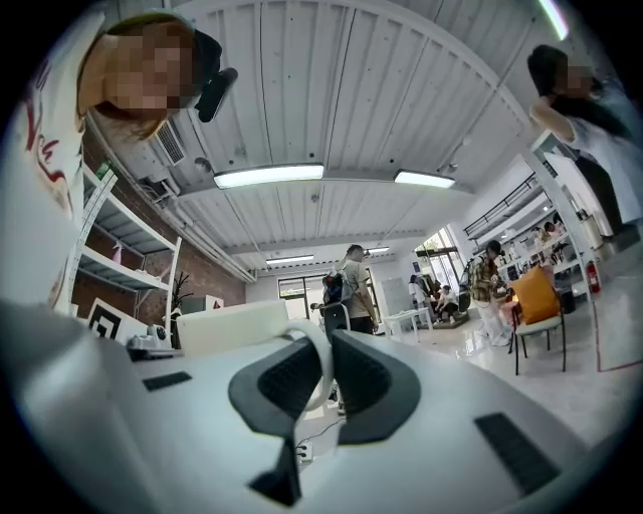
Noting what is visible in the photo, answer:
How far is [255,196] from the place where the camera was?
7.122ft

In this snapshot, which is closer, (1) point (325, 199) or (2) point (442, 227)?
(1) point (325, 199)

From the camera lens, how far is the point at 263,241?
11.174 ft

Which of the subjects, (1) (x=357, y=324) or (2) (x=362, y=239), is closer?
(1) (x=357, y=324)

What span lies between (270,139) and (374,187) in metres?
1.781

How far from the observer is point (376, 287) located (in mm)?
4971

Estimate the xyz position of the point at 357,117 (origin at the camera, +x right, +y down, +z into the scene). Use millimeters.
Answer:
(336, -1557, 1339)

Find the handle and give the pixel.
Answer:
(325, 358)

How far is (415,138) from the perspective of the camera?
62.34 inches

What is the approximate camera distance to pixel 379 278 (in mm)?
5113

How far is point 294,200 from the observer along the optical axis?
244.0cm

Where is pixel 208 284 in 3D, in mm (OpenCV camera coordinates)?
(-2552, 611, 2753)

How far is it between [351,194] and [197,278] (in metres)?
3.305

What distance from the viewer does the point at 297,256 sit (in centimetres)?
375.1

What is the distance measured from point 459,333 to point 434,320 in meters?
1.534

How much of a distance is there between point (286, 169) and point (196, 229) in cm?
178.8

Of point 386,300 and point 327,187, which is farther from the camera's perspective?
point 386,300

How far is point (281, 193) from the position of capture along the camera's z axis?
7.334 ft
